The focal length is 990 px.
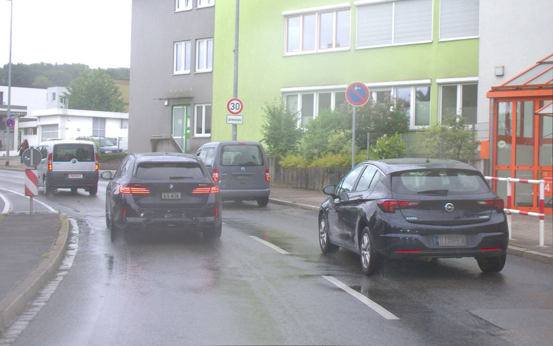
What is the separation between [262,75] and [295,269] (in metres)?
30.4

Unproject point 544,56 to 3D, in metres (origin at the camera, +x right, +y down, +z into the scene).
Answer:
(8.21, -3.41, 30.00)

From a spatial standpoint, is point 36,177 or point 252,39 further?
point 252,39

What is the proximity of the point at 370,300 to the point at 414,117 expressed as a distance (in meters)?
25.4

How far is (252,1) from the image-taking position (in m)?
43.4

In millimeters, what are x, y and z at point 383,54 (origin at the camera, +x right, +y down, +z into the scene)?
(4180, -4400, 37981)

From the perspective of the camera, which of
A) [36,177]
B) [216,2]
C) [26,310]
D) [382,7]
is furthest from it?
[216,2]

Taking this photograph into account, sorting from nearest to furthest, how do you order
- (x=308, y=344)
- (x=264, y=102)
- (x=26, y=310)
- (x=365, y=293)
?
(x=308, y=344) → (x=26, y=310) → (x=365, y=293) → (x=264, y=102)

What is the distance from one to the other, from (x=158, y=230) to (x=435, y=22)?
2285 cm

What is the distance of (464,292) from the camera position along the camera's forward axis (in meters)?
11.3

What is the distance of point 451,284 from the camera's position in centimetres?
1141

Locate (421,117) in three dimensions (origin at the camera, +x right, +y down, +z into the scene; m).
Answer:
(5.47, -1.91, 36.74)

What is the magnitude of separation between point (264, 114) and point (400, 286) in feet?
104

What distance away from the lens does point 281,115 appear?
3889 cm

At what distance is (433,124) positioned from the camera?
3647cm

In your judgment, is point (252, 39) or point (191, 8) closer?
point (252, 39)

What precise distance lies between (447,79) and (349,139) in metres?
4.69

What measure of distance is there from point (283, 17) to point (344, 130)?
7258 millimetres

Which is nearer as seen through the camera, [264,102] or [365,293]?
[365,293]

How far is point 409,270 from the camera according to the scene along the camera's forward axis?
451 inches

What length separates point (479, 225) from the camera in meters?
11.4

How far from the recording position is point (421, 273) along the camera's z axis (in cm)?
1147

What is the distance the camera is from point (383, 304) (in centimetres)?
1007
